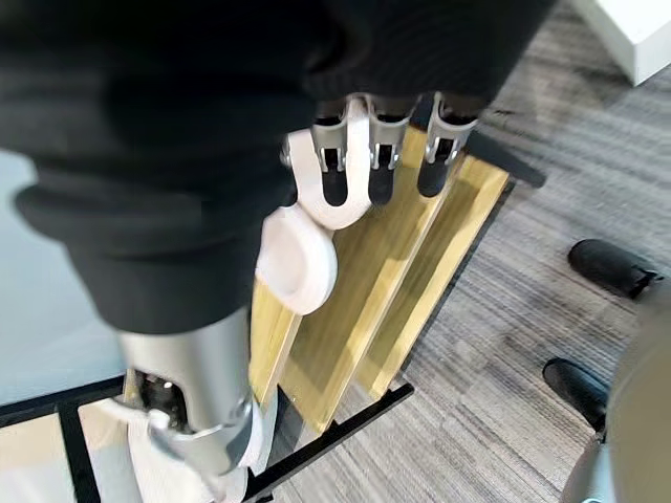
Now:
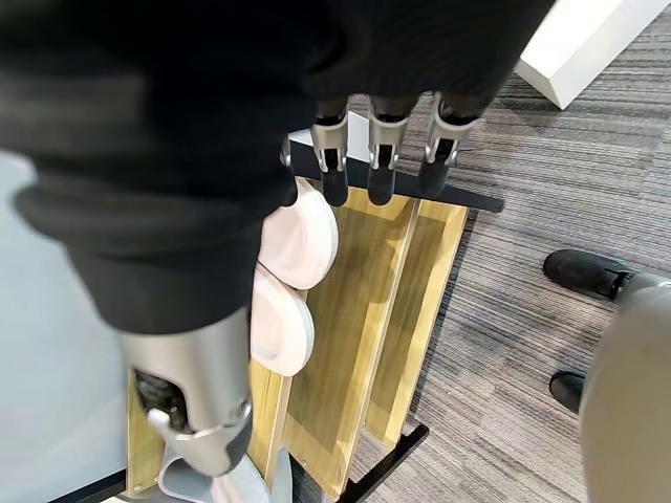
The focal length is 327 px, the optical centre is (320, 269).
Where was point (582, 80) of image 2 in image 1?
[664, 56]
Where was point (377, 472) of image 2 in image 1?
[359, 419]
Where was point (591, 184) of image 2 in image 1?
[644, 175]
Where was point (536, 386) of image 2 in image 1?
[529, 367]
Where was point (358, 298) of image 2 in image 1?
[376, 251]
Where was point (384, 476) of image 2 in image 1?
[364, 424]
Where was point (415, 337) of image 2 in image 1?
[420, 302]
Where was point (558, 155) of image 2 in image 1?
[617, 136]
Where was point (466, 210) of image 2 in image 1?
[505, 178]
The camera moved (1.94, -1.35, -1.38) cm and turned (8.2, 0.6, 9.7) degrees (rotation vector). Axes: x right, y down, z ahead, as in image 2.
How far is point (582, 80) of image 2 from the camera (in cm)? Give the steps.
Same point in image 1: (664, 56)
Lens distortion: too large to triangulate
Depth: about 47.6 cm
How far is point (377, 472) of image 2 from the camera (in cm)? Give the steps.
Same point in image 1: (359, 419)
Lens distortion: small
Corrected for the turn = (359, 419) rotated by (-8.2, -0.6, -9.7) degrees = (389, 470)
Shift in x = 389 - 377 = 12 px
Pixels from centre = 389 - 320 = 69 px
Depth = (focal length * move right - pixels from centre * move ahead) / shift = (327 * 1.94 - 69 * (-1.38)) / 12 = (634.38 - (-95.22)) / 12 = 729.6 / 12 = 60.8 cm
